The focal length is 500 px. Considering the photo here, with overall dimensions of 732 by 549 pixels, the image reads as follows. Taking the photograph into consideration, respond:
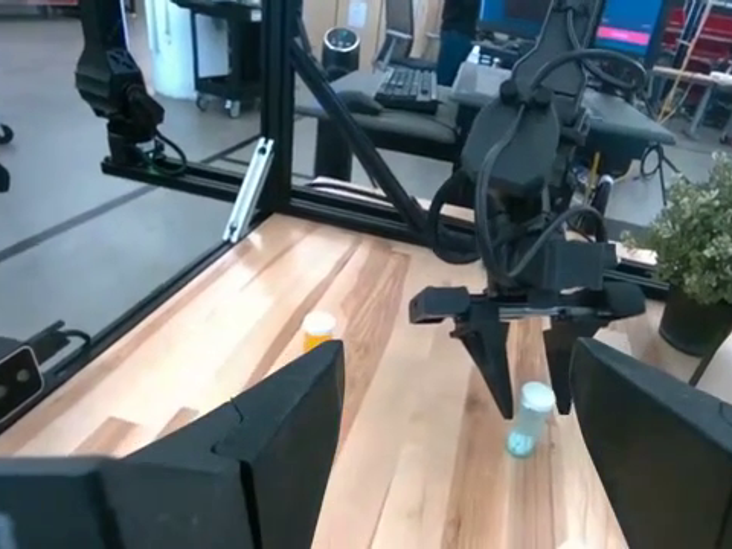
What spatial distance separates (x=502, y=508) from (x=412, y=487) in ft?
0.22

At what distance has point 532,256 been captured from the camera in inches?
13.15

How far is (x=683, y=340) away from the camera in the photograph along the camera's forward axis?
531 mm

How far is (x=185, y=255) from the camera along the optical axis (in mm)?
2234

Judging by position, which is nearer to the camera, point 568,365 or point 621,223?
point 568,365

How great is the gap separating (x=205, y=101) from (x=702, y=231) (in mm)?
3961

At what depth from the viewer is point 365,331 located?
0.52 m

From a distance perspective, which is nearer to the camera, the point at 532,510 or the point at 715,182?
the point at 532,510

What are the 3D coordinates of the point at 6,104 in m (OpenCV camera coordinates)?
(-2.479, -1.180, 3.651)

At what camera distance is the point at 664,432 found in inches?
2.71

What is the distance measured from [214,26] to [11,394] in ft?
12.42

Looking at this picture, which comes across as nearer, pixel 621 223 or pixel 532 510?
pixel 532 510

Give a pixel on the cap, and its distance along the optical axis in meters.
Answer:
(534, 401), 0.364 meters

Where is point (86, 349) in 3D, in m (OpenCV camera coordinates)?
(-0.239, 0.065, 0.446)

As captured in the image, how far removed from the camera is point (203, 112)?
12.712ft

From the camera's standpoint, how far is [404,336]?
517 mm

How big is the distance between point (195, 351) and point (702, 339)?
530mm

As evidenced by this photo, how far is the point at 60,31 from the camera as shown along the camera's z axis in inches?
212.14
